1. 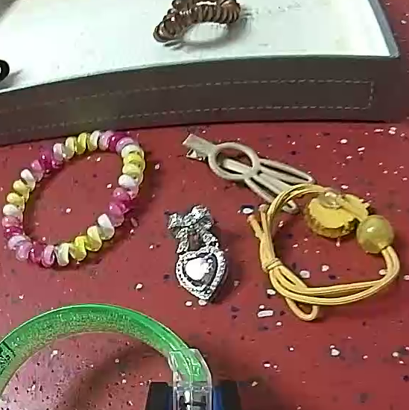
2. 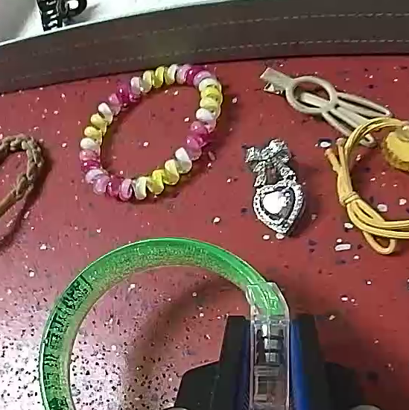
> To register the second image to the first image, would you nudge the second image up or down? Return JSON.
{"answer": "down"}
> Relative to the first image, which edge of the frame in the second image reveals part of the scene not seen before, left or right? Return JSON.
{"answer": "left"}
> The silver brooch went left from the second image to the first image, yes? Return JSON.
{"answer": "yes"}
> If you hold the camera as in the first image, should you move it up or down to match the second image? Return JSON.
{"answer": "down"}
